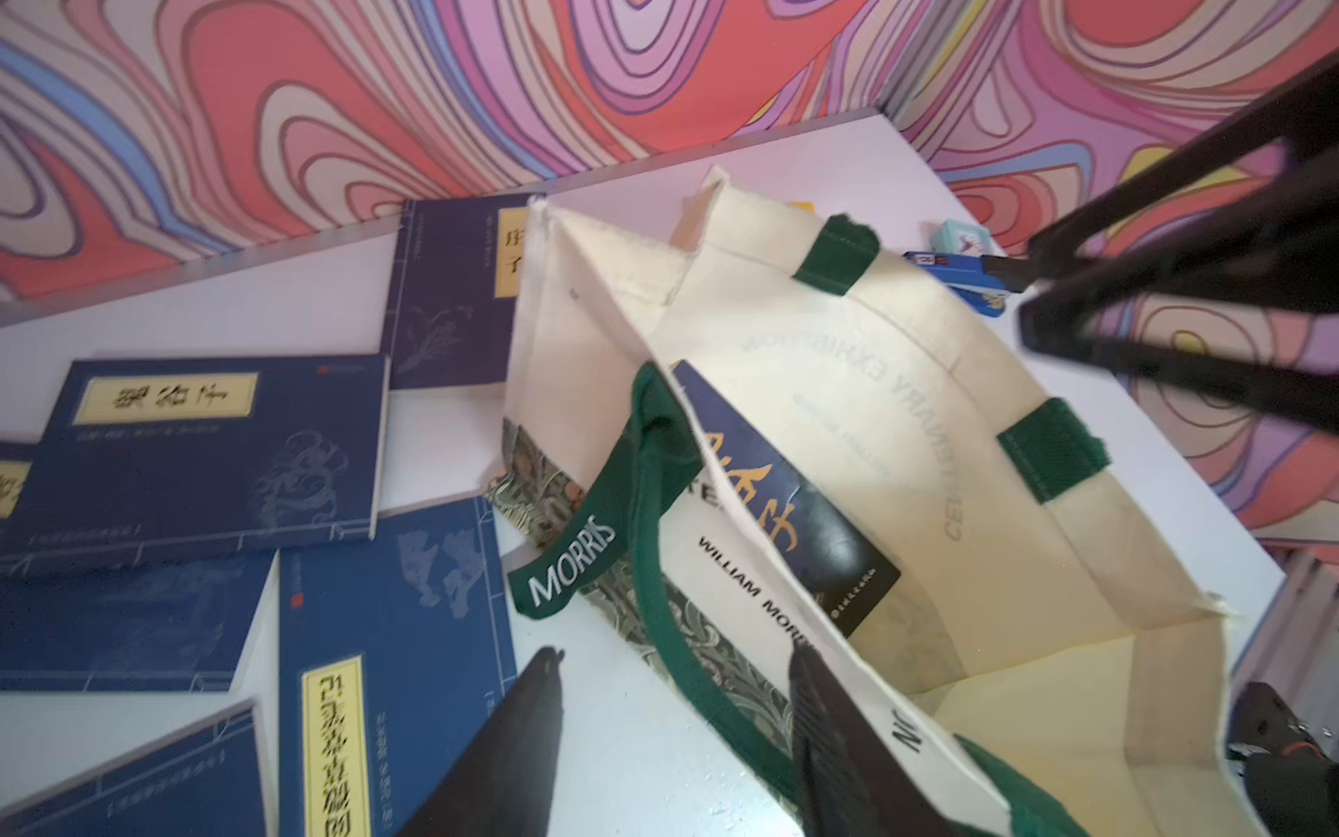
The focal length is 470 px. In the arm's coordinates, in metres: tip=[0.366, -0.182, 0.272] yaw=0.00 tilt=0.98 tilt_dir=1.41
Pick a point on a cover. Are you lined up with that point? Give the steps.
Cover: pixel (397, 664)
Where the gripper would land, going straight down: (581, 676)
Gap right in the image ≈ -0.114 m
Gap up in the image ≈ 0.006 m
Image right, in the arm's axes = (cos(yaw), sin(yaw)) = (cos(0.00), sin(0.00)) = (1.000, 0.000)
Image up, in the arm's axes = (-sin(yaw), cos(yaw)) = (0.000, 1.000)
Move = gap right × image right + gap up × image up = -0.114 × (1.000, 0.000) + 0.006 × (0.000, 1.000) = (-0.114, 0.006) m
New position = tip + move = (0.366, -0.182) + (-0.114, 0.006) = (0.252, -0.176) m
Length of the move = √((-0.114)² + 0.006²) = 0.114 m
Lined up (within 0.02 m)? 0.114 ≥ 0.02, so no
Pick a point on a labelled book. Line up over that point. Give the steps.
Labelled book: pixel (211, 457)
Where the gripper would land, going straight down: (581, 676)
Gap right in the image ≈ -0.249 m
Gap up in the image ≈ 0.117 m
Image right, in the arm's axes = (cos(yaw), sin(yaw)) = (cos(0.00), sin(0.00)) = (1.000, 0.000)
Image up, in the arm's axes = (-sin(yaw), cos(yaw)) = (0.000, 1.000)
Move = gap right × image right + gap up × image up = -0.249 × (1.000, 0.000) + 0.117 × (0.000, 1.000) = (-0.249, 0.117) m
New position = tip + move = (0.366, -0.182) + (-0.249, 0.117) = (0.117, -0.065) m
Length of the move = √((-0.249)² + 0.117²) = 0.275 m
Lined up already (within 0.02 m)? 0.275 ≥ 0.02, so no
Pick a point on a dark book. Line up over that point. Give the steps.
Dark book: pixel (457, 248)
Where the gripper would land, going straight down: (581, 676)
Gap right in the image ≈ -0.136 m
Gap up in the image ≈ 0.311 m
Image right, in the arm's axes = (cos(yaw), sin(yaw)) = (cos(0.00), sin(0.00)) = (1.000, 0.000)
Image up, in the arm's axes = (-sin(yaw), cos(yaw)) = (0.000, 1.000)
Move = gap right × image right + gap up × image up = -0.136 × (1.000, 0.000) + 0.311 × (0.000, 1.000) = (-0.136, 0.311) m
New position = tip + move = (0.366, -0.182) + (-0.136, 0.311) = (0.230, 0.129) m
Length of the move = √((-0.136)² + 0.311²) = 0.339 m
Lined up already (within 0.02 m)? 0.339 ≥ 0.02, so no
